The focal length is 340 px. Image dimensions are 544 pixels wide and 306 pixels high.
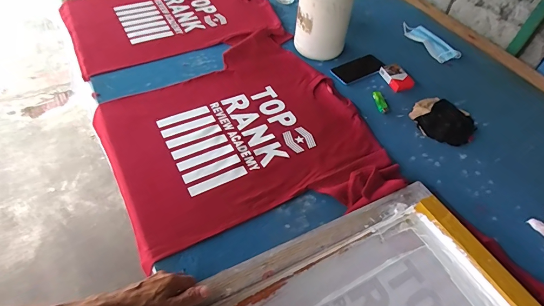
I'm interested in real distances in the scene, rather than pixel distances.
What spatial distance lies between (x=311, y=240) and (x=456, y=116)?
553 mm

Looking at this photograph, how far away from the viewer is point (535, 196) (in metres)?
0.760

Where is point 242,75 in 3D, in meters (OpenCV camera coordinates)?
(-0.081, -0.213, 0.937)

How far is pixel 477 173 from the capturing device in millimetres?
786

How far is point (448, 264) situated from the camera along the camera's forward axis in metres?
0.636

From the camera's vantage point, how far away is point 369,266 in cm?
61.7

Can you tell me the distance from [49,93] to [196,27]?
4.894ft

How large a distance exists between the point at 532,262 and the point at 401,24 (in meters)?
0.813

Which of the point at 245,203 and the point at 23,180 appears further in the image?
the point at 23,180

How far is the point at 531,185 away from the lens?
77.9cm

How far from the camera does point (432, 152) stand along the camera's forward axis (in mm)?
824

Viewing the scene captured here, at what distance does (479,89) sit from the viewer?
98.6cm

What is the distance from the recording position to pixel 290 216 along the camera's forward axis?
2.247 feet

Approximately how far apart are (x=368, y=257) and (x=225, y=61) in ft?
2.110

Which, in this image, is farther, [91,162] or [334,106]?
[91,162]

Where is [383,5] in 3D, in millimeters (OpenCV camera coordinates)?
(387, -516, 1185)

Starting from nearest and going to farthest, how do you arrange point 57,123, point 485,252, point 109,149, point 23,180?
point 485,252, point 109,149, point 23,180, point 57,123

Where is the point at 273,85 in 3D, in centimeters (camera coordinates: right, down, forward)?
(0.4, -18.4, 92.1)

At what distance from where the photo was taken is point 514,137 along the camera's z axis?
881 millimetres

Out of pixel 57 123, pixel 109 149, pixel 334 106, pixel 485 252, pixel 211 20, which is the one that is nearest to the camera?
pixel 485 252

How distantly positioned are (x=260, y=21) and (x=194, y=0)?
0.298 m

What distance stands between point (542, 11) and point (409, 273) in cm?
101.1

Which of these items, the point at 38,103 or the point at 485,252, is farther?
the point at 38,103
